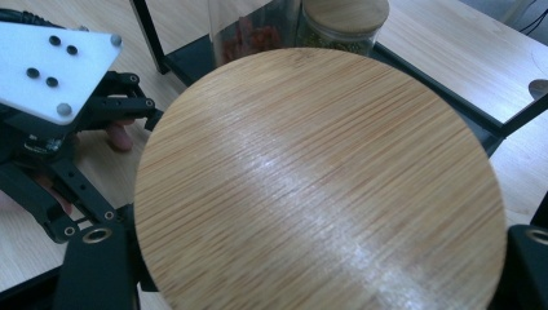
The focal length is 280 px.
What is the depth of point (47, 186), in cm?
17.0
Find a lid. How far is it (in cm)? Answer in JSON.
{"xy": [317, 180], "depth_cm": 6.6}
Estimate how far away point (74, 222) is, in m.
0.163
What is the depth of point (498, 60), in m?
0.341
